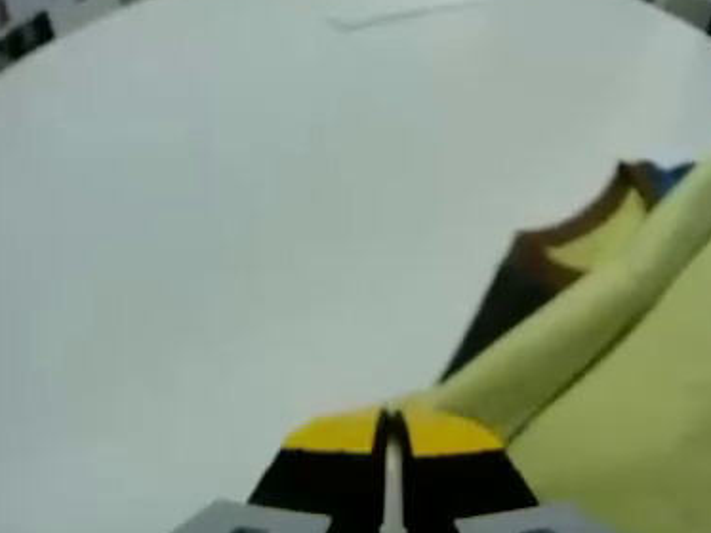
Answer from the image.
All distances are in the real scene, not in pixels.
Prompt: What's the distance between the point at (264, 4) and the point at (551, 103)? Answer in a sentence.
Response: As the crow flies, the point at (264, 4) to the point at (551, 103) is 46.4 cm.

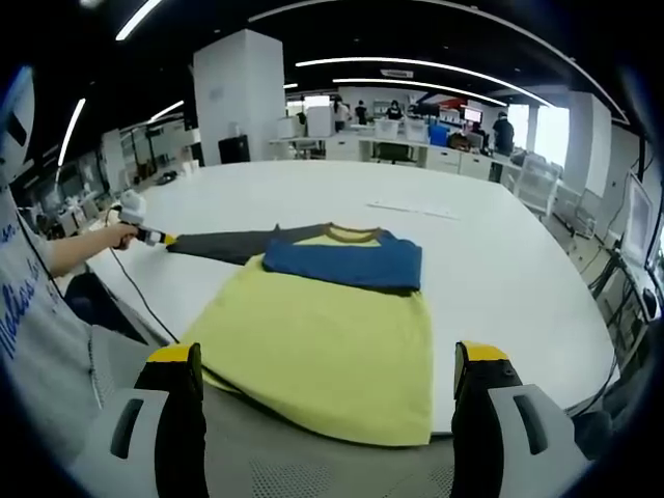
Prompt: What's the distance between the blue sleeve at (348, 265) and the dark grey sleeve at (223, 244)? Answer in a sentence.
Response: As the crow flies, the blue sleeve at (348, 265) to the dark grey sleeve at (223, 244) is 31.5 cm.

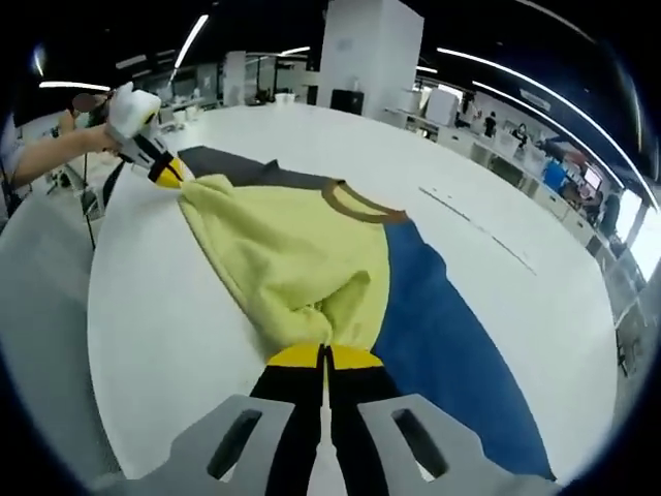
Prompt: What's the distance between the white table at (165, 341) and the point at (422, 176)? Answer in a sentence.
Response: As the crow flies, the white table at (165, 341) to the point at (422, 176) is 54.4 cm.

